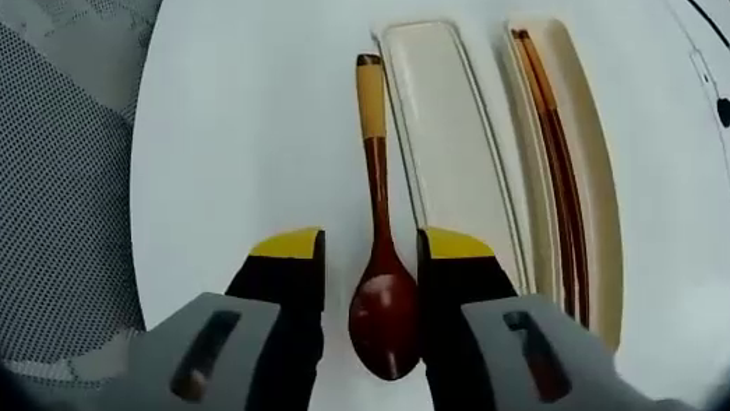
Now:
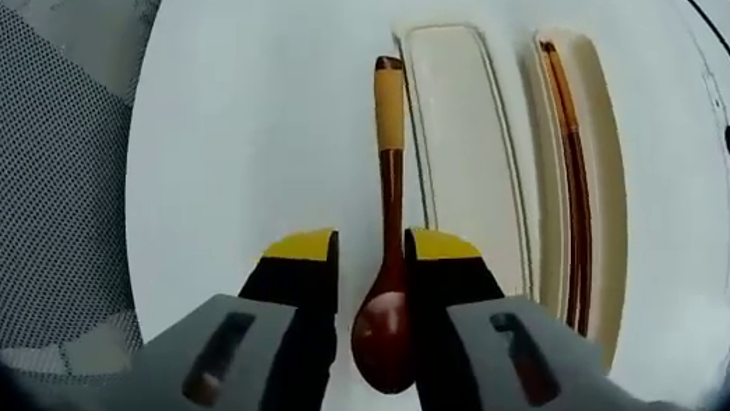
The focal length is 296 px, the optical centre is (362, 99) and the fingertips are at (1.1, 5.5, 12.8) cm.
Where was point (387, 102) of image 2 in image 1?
[369, 96]
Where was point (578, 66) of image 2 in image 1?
[554, 53]
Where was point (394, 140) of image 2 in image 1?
[377, 129]
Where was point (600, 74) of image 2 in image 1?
[576, 59]
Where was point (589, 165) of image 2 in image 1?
[573, 147]
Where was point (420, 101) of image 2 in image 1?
[400, 95]
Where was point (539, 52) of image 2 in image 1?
[511, 40]
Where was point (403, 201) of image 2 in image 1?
[388, 186]
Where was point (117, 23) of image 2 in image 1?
[115, 44]
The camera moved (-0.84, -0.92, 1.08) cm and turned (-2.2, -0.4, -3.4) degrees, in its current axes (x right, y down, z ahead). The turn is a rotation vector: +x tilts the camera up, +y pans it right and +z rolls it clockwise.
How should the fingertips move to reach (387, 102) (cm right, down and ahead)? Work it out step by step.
In image 1: (369, 96)
Lens distortion: small
Corrected for the turn = (369, 96) rotated by (2.2, 0.4, 3.4) degrees = (372, 85)
Parallax in y = 85 - 102 = -17 px
Pixels from centre = 85 - 99 = -14 px
Depth = (focal length × move down - pixels from centre × move ahead) / parallax = (296 × (-0.92) - (-14) × 1.08) / (-17) = (-272.32 - (-15.12)) / (-17) = -257.2 / (-17) = 15.1 cm
Right of the camera = (x - centre x) × depth / focal length = (387 - 362) × 15.1 / 296 = 1.3 cm
Down from the camera = (y - centre y) × depth / focal length = (102 - 99) × 15.1 / 296 = 0.2 cm
From the fingertips = (right, down, depth) - fingertips = (1.3, 0.2, 15.1) - (1.1, 5.5, 12.8) = (0.2, -5.3, 2.3) cm
Would closing now pinch that exact spot? no
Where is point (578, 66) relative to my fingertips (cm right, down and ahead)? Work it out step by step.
In image 1: (554, 53)
Lens distortion: too large to triangulate
Depth by eye ≈ 15.4 cm
Right of the camera ≈ 13.9 cm
Down from the camera ≈ -2.1 cm
From the fingertips = (right, down, depth) - fingertips = (13.9, -2.1, 15.4) - (1.1, 5.5, 12.8) = (12.8, -7.6, 2.6) cm
Would closing now pinch that exact spot? no
